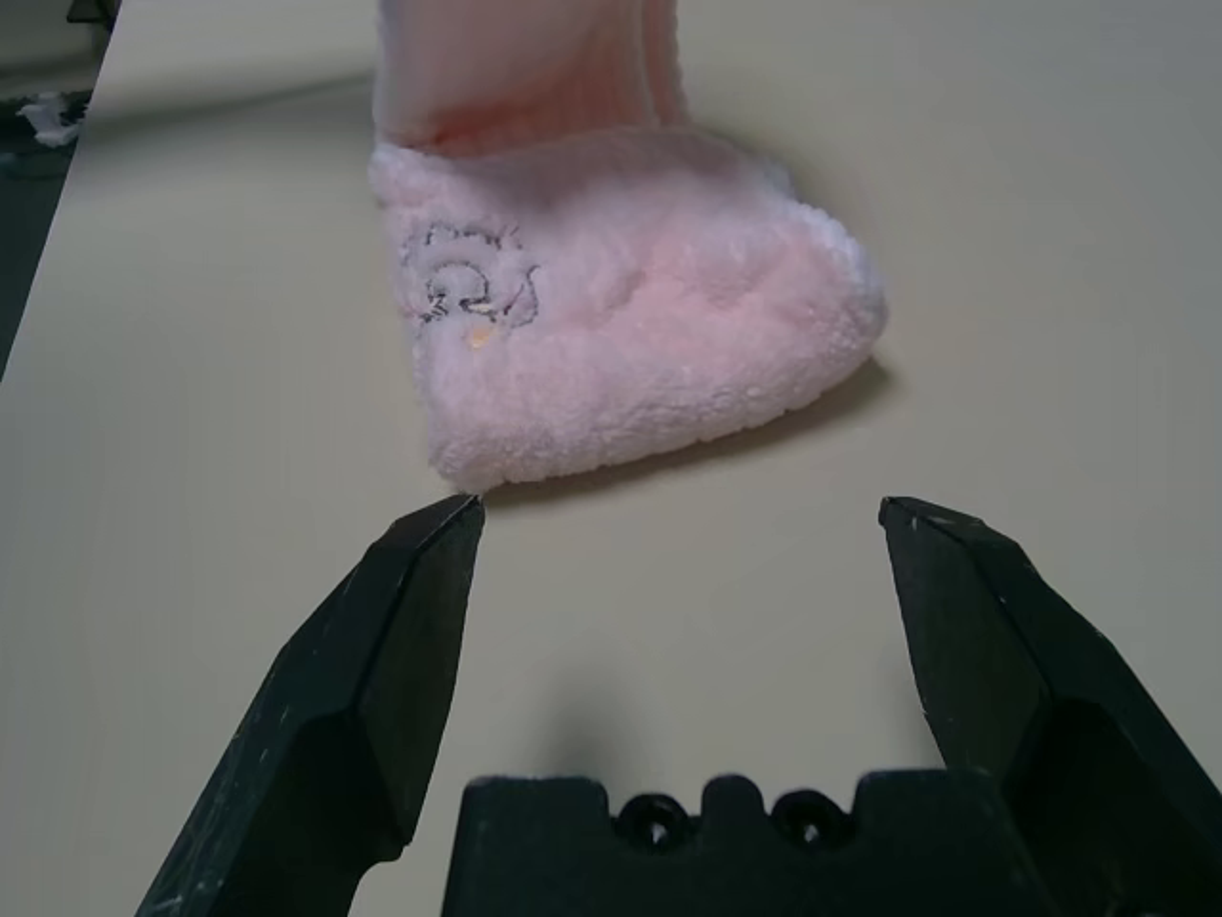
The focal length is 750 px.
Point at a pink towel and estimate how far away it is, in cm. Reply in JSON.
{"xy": [621, 291], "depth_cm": 22.7}
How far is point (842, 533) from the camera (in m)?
0.181
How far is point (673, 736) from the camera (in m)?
0.151
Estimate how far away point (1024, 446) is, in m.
0.202
